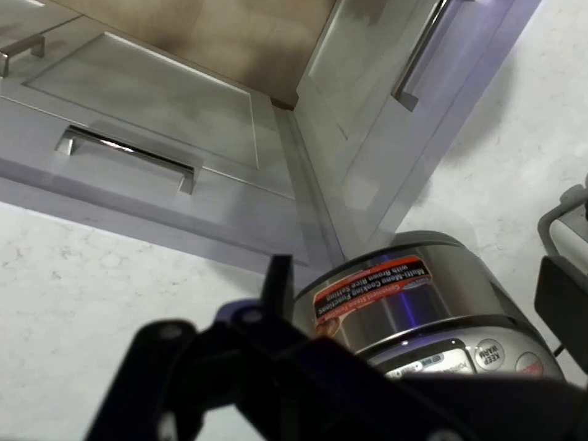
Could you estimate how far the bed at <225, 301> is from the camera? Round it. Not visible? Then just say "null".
null

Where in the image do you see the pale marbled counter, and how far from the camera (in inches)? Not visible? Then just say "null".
<84, 276>, 17 inches

